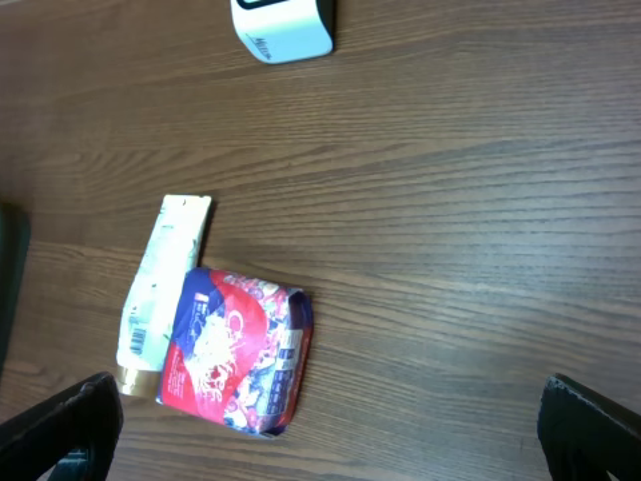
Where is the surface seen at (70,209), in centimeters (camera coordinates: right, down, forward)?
(-33.3, -4.2, 57.8)

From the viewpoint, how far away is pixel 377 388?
376 millimetres

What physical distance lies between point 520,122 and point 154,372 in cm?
41.9

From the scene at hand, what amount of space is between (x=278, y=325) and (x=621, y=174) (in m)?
0.289

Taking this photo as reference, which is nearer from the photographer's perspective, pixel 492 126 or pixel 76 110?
pixel 492 126

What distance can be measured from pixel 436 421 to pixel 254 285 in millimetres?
189

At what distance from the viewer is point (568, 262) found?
0.324 metres

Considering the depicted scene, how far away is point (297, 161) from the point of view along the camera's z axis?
437 mm

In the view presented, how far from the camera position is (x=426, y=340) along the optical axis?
363 mm

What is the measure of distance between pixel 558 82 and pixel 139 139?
0.460 metres

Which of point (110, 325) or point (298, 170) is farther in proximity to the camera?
point (110, 325)

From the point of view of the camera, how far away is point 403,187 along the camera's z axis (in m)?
0.386

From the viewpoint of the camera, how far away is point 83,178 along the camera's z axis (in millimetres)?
575

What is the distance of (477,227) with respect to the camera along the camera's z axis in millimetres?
355

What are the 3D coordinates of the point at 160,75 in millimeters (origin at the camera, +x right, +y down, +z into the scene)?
(-197, -204, 535)

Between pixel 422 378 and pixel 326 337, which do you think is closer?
pixel 422 378

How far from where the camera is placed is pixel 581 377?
312 millimetres

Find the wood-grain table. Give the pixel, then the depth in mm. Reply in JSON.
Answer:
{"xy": [506, 201], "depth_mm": 348}
